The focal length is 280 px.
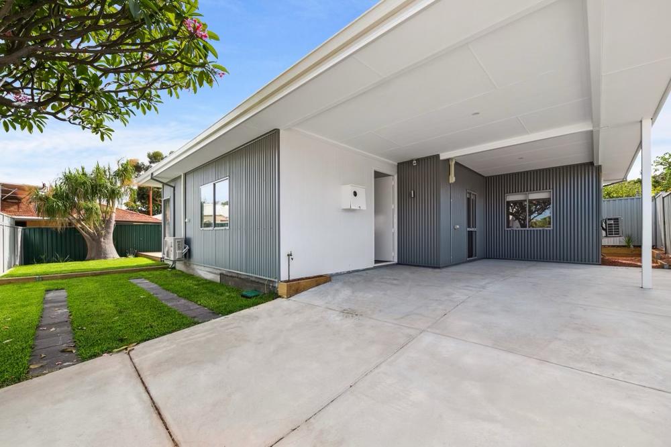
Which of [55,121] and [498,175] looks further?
[498,175]

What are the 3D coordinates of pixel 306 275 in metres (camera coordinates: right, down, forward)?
(-0.50, 0.91, 4.89)

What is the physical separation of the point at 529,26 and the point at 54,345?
17.0 feet

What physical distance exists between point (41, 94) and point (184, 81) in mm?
1027

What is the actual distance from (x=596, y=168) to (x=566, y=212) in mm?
1226

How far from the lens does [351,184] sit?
5.78 metres

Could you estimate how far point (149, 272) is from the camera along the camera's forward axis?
24.0 feet

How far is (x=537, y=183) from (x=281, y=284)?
7692mm

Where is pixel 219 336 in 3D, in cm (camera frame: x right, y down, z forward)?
(-113, 110, 273)

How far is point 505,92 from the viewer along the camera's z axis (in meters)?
3.59

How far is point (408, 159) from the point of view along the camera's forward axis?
6.82 metres

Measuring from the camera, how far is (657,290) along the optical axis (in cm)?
394

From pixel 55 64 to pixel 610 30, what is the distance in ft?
14.7

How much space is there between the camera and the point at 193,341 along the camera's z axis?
2625 millimetres

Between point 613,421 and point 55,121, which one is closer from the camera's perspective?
point 613,421

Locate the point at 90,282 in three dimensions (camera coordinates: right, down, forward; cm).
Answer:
(-503, 120, 573)

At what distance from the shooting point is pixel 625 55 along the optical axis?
2.71 meters

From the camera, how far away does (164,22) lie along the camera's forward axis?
1.64 metres

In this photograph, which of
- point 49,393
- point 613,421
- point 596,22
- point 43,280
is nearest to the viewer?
point 613,421

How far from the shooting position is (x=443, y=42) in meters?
2.50

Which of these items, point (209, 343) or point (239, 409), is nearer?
point (239, 409)

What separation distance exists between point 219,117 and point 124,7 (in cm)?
299

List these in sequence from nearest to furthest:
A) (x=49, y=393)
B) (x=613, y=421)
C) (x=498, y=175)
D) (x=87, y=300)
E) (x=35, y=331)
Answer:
(x=613, y=421) < (x=49, y=393) < (x=35, y=331) < (x=87, y=300) < (x=498, y=175)
